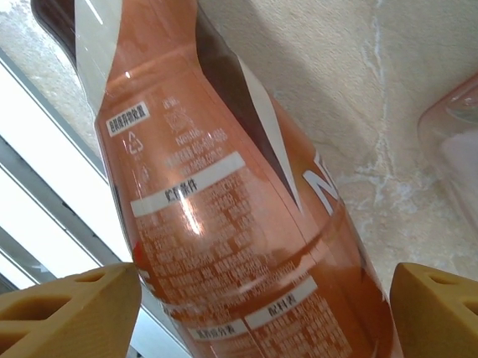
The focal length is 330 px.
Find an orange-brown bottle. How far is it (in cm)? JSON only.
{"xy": [246, 246], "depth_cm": 6.6}
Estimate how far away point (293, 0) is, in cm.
10.2
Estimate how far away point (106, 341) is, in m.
0.077
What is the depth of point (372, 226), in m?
0.133
